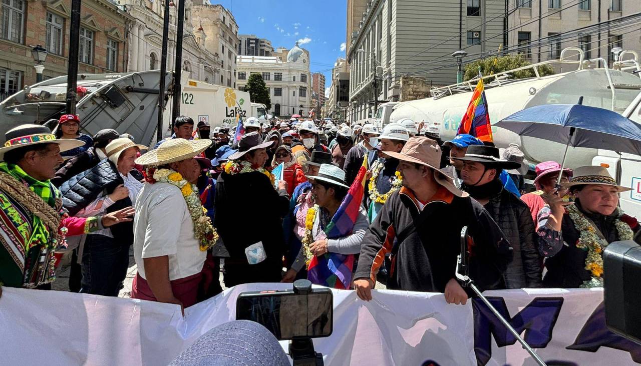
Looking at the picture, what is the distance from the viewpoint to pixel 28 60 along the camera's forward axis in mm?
23109

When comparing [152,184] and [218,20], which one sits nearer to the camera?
[152,184]

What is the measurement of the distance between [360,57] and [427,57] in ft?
86.6

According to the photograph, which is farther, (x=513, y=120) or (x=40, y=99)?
(x=40, y=99)

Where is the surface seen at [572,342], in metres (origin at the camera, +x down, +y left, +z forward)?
(1.00, -1.58, 2.40)

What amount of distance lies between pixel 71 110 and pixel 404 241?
7.09 meters

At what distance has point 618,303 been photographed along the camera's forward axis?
2.99 feet

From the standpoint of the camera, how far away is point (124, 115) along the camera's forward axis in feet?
43.1

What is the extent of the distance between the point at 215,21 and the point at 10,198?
62.8 meters

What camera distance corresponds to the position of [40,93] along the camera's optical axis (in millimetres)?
11836

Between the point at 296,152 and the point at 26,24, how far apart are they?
25781mm

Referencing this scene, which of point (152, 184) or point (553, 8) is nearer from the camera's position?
point (152, 184)

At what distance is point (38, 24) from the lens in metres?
23.7

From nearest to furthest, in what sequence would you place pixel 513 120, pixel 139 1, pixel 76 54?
pixel 513 120 < pixel 76 54 < pixel 139 1

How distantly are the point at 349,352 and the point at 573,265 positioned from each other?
1670mm

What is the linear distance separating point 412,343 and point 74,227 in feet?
8.21

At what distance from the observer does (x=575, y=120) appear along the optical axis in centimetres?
313

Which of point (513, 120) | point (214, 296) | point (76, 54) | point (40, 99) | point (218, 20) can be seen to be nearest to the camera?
point (214, 296)

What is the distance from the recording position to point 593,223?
270 centimetres

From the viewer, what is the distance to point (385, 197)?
14.0 feet

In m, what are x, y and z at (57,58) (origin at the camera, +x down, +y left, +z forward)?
(-8.23, 17.43, 25.41)

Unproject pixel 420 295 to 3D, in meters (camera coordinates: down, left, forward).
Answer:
(0.69, -0.61, 2.33)

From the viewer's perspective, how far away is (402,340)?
2.35 m
